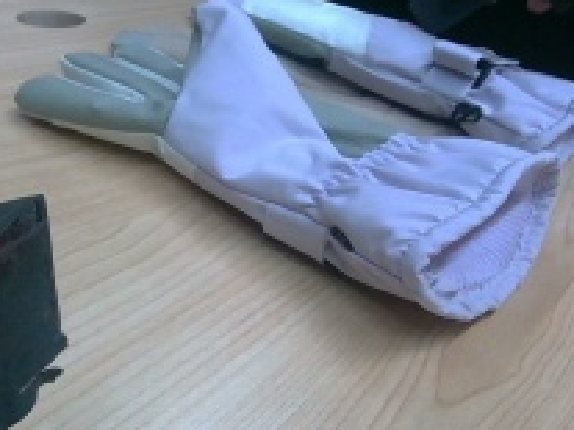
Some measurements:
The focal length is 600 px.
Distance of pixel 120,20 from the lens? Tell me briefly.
It's roughly 18.4 in from the lens.
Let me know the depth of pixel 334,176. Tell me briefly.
It's 8.5 in away.
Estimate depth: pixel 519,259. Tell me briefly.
Maybe 8.8 in.
